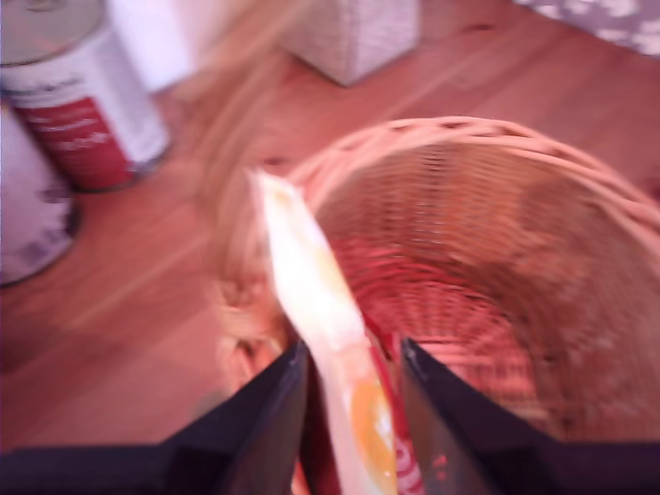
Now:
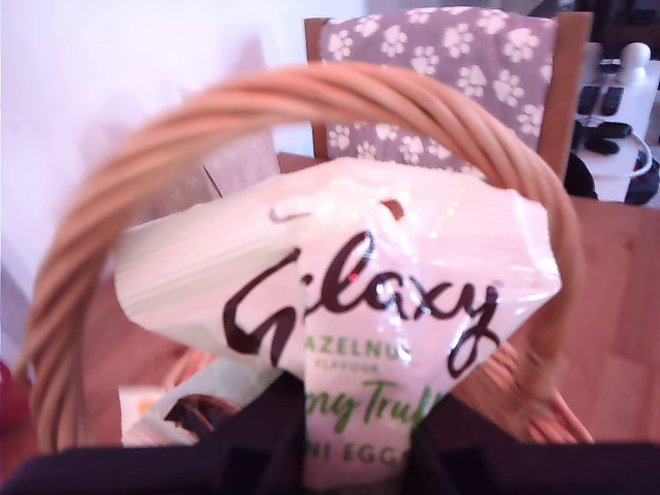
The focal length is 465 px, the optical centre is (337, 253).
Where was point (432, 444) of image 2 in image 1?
on the gripper
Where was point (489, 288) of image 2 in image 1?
out of view
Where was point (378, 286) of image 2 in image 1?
out of view
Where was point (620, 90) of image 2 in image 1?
out of view
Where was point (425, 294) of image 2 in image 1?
out of view
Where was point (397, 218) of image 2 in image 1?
out of view
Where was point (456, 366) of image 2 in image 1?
moved
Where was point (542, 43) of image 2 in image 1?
out of view
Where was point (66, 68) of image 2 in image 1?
out of view
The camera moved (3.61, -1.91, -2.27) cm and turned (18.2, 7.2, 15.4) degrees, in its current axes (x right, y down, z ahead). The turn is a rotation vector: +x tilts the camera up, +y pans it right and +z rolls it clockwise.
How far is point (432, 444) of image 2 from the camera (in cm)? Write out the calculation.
In image 1: it moves with the camera, so can't triangulate
Depth by eye ~ 8.0 cm
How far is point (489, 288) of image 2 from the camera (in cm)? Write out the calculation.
In image 1: out of view, so can't triangulate
Depth by eye ~ 9.1 cm
